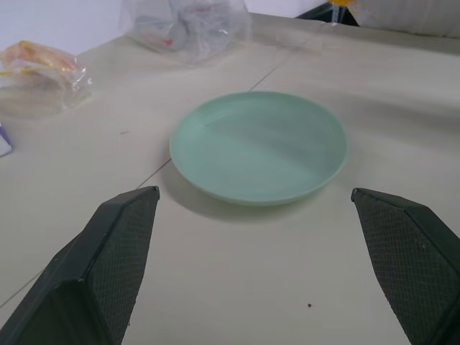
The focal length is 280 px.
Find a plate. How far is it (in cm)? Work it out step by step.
Pixel: (259, 146)
Edges: (169, 140), (345, 156)
Apparent span = √((345 − 169)² + (156 − 140)²) = 177 px
True span ≈ 18.6 cm
Depth = focal length × true span ÷ apparent span = 280 × 18.6 ÷ 177 = 29.4 cm
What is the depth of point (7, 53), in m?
0.406
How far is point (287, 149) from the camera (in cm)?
32.0
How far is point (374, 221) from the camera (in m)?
0.090
